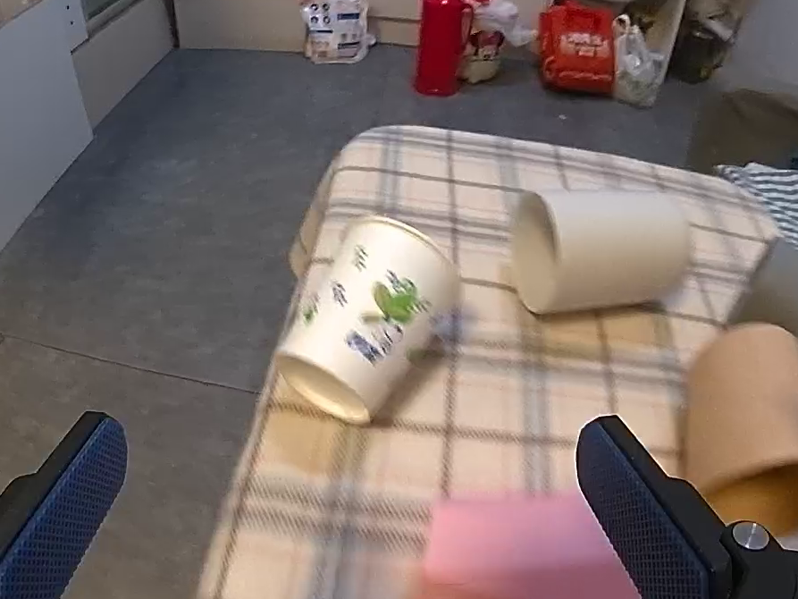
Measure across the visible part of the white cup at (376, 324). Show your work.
True size ≈ 5.5 cm
Edges: (317, 287), (417, 350)
Size in pixels = √((417 - 317)² + (350 - 287)²) = 118 px
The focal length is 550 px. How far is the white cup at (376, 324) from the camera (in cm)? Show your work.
Distance from the camera = focal length · true size / size in pixels = 550 · 5.5 / 118 = 25.6 cm
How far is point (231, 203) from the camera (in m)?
1.188
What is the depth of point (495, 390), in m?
0.285
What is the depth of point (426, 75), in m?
1.517
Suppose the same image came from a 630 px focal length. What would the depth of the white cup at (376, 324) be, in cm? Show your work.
Distance from the camera = focal length · true size / size in pixels = 630 · 5.5 / 118 = 29.4 cm
